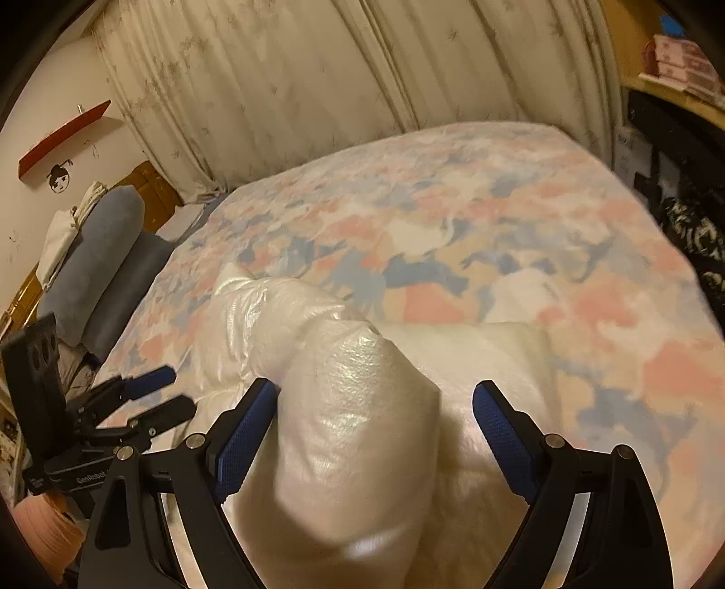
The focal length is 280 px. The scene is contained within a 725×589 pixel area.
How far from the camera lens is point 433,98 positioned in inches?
38.73

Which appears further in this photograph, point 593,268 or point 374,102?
point 374,102

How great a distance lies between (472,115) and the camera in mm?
1004

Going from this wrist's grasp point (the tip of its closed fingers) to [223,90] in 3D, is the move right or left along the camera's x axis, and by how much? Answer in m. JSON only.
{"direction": "left", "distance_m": 0.853}

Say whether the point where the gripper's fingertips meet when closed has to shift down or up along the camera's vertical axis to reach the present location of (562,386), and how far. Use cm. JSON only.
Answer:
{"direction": "down", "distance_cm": 5.8}

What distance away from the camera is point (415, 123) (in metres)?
1.100

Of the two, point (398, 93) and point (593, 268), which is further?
point (398, 93)

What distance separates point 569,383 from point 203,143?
2061 mm

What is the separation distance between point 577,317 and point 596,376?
0.093 meters

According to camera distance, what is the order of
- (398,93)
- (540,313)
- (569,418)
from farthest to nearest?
(398,93) → (540,313) → (569,418)

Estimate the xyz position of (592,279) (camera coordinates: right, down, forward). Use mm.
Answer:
(351, -42, 333)

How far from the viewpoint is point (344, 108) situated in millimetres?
1102

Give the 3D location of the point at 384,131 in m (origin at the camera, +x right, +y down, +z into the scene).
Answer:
(0.073, -0.854, 1.164)

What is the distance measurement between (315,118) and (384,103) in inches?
14.35

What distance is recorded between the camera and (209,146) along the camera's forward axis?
4.429 ft

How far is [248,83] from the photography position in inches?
41.07

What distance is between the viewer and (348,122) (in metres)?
1.156

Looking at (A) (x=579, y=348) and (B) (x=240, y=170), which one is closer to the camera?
(A) (x=579, y=348)

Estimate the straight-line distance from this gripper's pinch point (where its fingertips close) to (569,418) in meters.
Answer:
0.262

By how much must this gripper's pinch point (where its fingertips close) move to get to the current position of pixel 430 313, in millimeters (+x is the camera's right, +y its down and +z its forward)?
(89, -26, 276)

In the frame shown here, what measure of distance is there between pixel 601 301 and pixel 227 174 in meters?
1.934

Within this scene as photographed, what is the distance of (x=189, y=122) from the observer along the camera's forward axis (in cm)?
123.5

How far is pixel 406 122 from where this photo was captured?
3.630ft

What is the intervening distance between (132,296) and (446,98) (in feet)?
5.510

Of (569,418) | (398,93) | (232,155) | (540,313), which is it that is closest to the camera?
(569,418)

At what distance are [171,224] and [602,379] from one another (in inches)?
88.88

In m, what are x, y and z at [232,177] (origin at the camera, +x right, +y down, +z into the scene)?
(-0.888, -0.837, 1.504)
